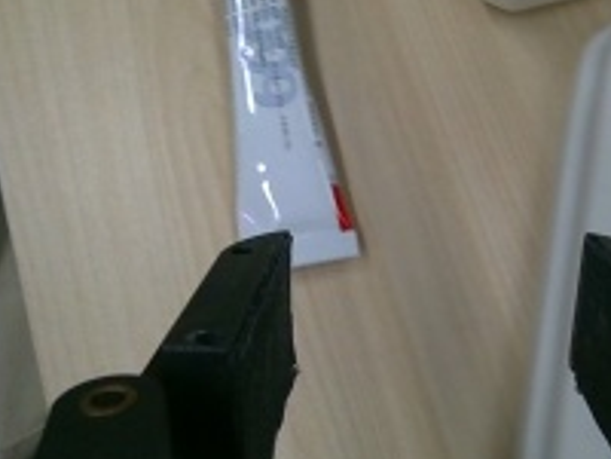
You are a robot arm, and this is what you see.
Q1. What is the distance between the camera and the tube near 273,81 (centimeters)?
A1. about 20 centimeters

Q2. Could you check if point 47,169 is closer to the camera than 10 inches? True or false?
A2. true

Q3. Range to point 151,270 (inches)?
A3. about 8 inches

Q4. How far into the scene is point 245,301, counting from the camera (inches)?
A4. about 3 inches

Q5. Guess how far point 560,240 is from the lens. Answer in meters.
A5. about 0.18 meters

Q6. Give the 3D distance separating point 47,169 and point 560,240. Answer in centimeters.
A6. about 16 centimeters

